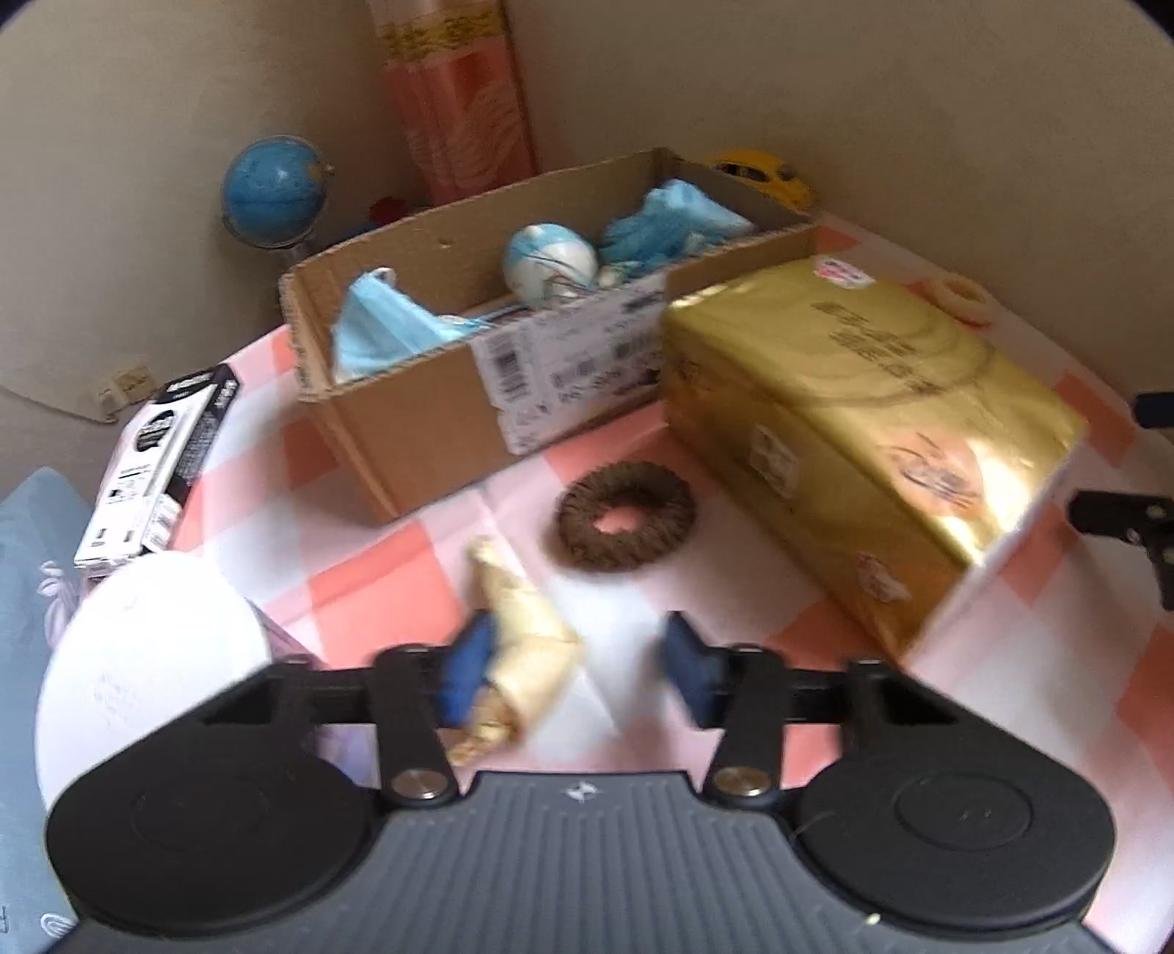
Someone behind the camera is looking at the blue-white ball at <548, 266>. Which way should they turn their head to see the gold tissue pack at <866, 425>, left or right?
Right.

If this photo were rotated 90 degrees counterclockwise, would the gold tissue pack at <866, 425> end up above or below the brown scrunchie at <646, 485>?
Above.

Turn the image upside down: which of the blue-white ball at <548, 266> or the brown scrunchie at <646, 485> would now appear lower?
The blue-white ball.

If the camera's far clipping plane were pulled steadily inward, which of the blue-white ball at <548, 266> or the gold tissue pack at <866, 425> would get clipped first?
The blue-white ball.

